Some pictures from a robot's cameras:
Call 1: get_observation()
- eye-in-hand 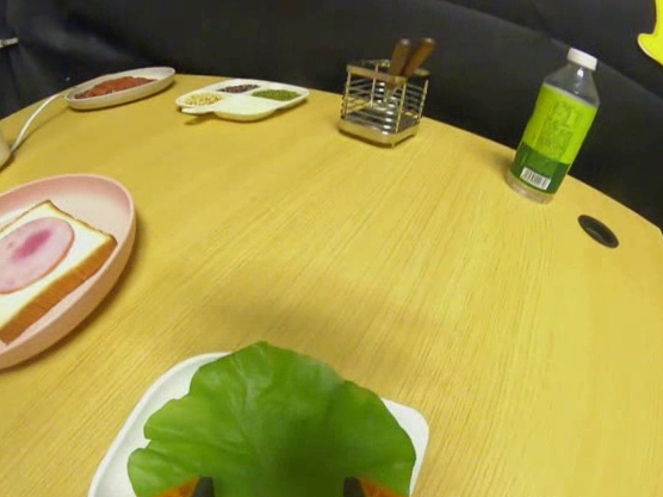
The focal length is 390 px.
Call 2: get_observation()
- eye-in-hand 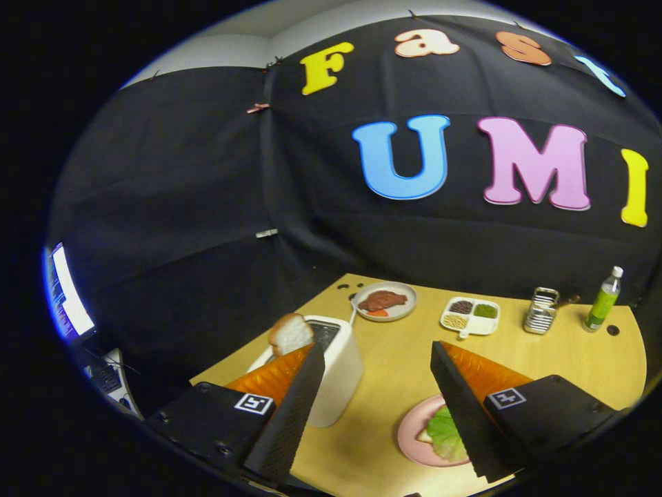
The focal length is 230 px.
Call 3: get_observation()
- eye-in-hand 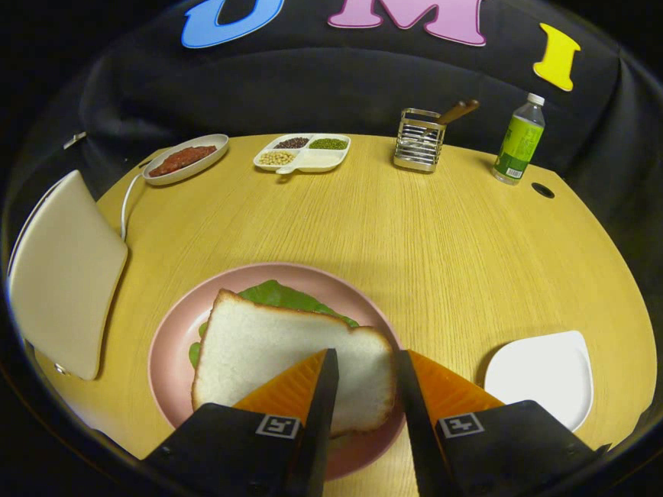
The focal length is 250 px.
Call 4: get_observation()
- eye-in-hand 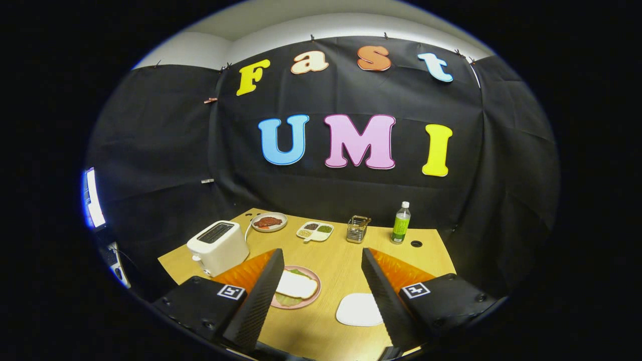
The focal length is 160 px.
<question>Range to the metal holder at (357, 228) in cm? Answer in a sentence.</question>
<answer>From the lens, the metal holder at (357, 228) is about 67 cm away.</answer>
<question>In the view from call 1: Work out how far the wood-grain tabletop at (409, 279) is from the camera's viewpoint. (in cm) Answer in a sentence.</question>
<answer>The wood-grain tabletop at (409, 279) appears at a camera distance of 27 cm.</answer>
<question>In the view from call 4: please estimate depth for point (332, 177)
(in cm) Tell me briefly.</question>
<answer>The distance between the lens and point (332, 177) is 88 cm.</answer>
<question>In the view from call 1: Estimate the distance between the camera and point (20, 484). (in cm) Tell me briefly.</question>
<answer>The scene depth at point (20, 484) is 12 cm.</answer>
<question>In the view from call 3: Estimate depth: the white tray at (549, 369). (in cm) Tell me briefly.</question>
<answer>The white tray at (549, 369) sits 14 cm from the camera.</answer>
